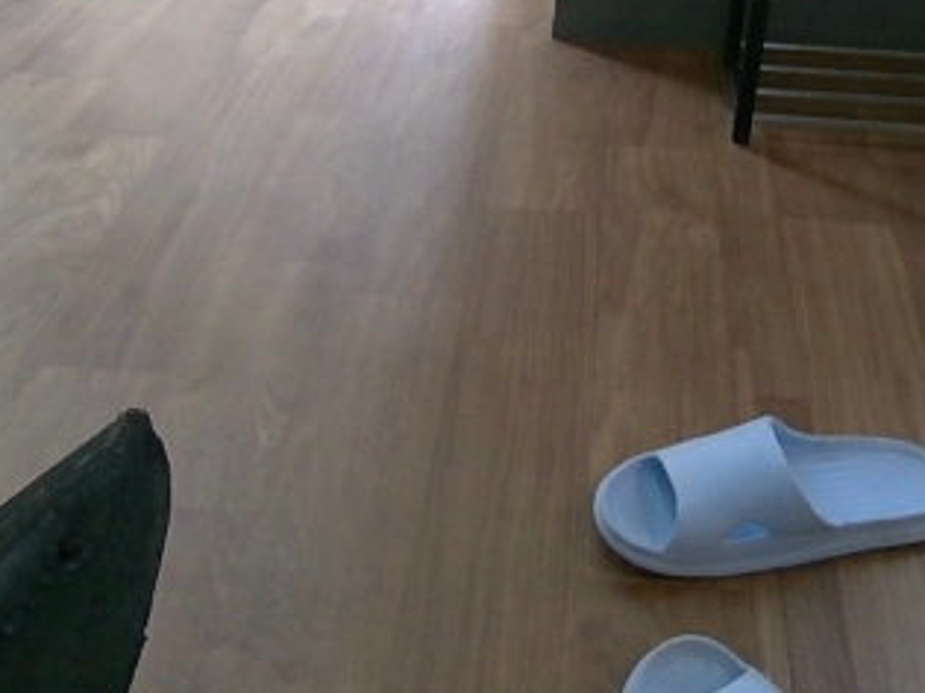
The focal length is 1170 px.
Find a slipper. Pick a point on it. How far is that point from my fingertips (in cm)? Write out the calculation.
Where the fingertips would meet: at (627, 454), depth ≈ 10.2 cm
Slipper: at (753, 497), depth ≈ 69.6 cm
Forward = object depth - fingertip depth = 69.6 - 10.2 = 59.4 cm
Right of the fingertips ≈ 12.7 cm
Down from the fingertips ≈ 15.1 cm
Total distance = √(forward² + right² + down²) = √(59.4² + 12.7² + 15.1²) = 62.6 cm
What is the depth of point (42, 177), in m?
1.10
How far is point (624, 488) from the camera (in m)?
0.72
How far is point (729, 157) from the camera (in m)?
1.12
